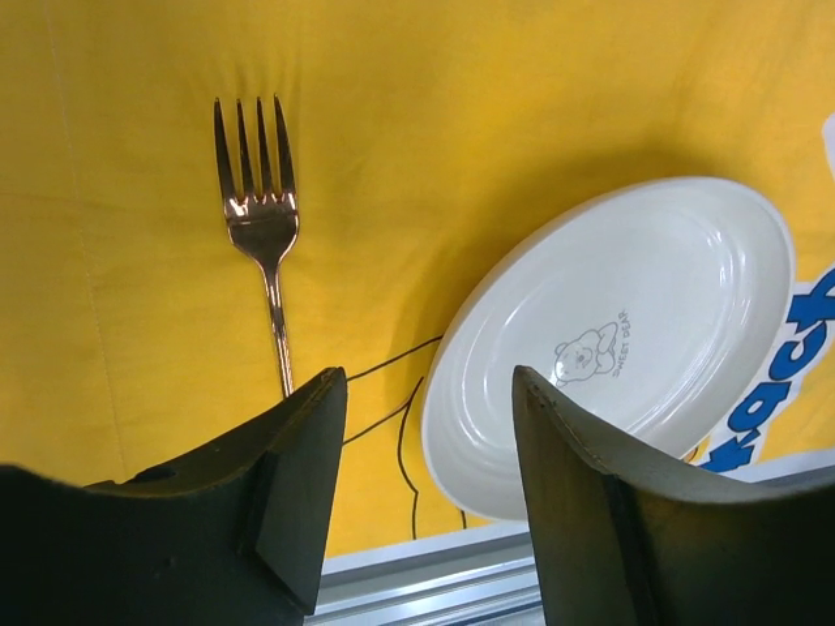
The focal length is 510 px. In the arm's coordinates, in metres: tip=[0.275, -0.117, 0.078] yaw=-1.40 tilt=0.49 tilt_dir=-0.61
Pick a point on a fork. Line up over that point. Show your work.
Fork: at (262, 222)
Going straight down, the gripper lands at: (373, 287)
Offset right in the image ≈ -0.037 m
Offset up in the image ≈ 0.033 m
Image right, in the arm's axes = (cos(yaw), sin(yaw)) = (cos(-1.40), sin(-1.40)) = (0.170, -0.985)
Image up, in the arm's axes = (-sin(yaw), cos(yaw)) = (0.985, 0.170)
Move = offset right × image right + offset up × image up = -0.037 × (0.170, -0.985) + 0.033 × (0.985, 0.170) = (0.026, 0.042) m
Target = tip + move = (0.275, -0.117) + (0.026, 0.042) = (0.301, -0.075) m
Distance to move = √(0.026² + 0.042²) = 0.049 m
Already lined up (within 0.02 m)? 0.049 ≥ 0.02, so no
